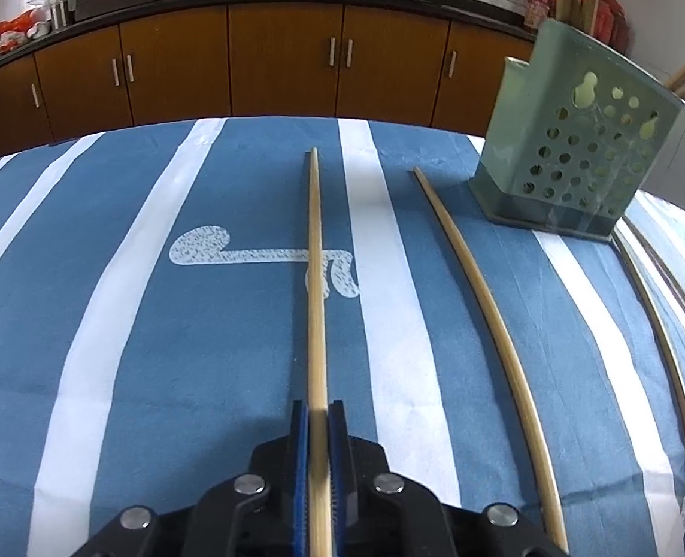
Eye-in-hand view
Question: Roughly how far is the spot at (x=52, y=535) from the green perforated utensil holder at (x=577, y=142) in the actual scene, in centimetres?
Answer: About 32.9 cm.

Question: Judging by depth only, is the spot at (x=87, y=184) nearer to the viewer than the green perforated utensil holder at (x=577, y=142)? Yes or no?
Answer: No.

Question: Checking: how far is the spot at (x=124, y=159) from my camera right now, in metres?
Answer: About 0.255 m.

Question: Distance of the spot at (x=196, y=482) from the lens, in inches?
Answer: About 4.0 in.

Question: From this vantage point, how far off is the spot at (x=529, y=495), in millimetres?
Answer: About 109 mm.

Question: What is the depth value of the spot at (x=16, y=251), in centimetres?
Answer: About 17.2 cm.

